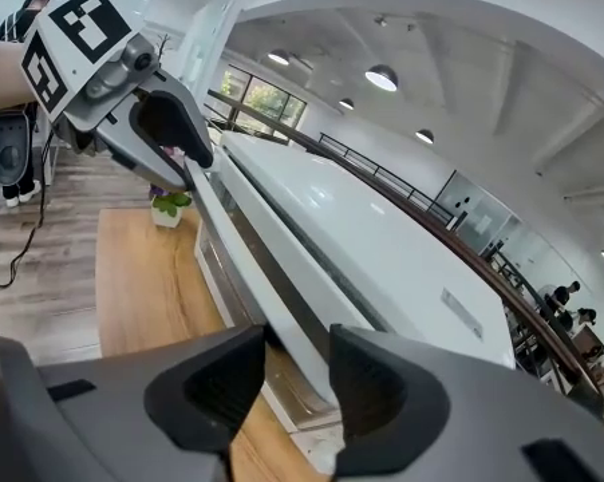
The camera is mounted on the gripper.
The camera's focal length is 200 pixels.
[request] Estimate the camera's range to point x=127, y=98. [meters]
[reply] approx. 0.115 m
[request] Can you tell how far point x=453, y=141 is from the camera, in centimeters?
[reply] approx. 398.6 cm
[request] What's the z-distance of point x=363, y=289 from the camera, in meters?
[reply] approx. 0.128 m
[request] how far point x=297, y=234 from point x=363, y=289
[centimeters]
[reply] approx. 5.9 cm
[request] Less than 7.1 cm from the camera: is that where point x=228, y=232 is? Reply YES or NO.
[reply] NO
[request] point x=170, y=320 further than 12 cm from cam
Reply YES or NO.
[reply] YES
